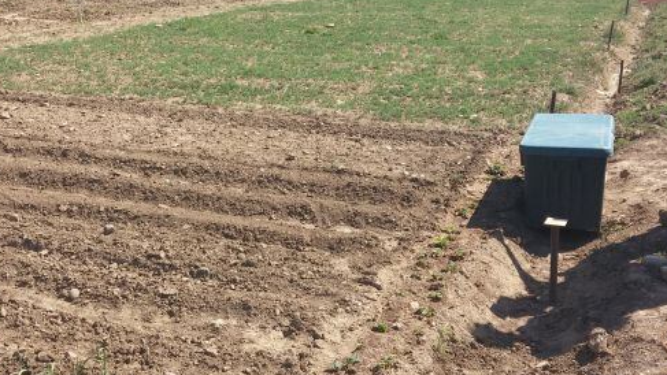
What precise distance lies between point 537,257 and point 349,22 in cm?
1260

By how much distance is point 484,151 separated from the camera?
857 cm

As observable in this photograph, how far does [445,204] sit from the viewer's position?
7044mm

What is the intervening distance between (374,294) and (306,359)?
0.93m

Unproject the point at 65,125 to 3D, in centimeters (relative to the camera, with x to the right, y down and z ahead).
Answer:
(-288, -67, 899)

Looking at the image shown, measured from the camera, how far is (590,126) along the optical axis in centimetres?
671

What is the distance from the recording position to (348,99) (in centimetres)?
1057

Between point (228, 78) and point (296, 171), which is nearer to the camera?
point (296, 171)

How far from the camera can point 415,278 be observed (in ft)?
18.6

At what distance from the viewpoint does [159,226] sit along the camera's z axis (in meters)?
6.28

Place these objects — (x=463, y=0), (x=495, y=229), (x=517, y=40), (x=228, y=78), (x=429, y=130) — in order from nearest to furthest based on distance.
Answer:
(x=495, y=229) < (x=429, y=130) < (x=228, y=78) < (x=517, y=40) < (x=463, y=0)

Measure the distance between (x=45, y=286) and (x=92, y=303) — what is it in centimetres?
40

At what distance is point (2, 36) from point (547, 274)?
1299cm

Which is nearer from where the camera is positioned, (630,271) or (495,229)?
(630,271)

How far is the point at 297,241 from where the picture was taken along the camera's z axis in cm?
612

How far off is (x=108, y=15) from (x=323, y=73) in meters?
9.02

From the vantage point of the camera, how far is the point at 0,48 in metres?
14.2

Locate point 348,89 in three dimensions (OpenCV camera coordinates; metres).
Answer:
(0.20, -1.28, 11.15)

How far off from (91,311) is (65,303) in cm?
22

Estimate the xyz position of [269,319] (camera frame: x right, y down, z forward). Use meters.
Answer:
(-0.38, 0.77, 5.00)

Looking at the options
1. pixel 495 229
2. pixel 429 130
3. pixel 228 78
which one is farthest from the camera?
pixel 228 78

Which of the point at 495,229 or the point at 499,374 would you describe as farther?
the point at 495,229

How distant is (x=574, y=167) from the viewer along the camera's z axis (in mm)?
6227
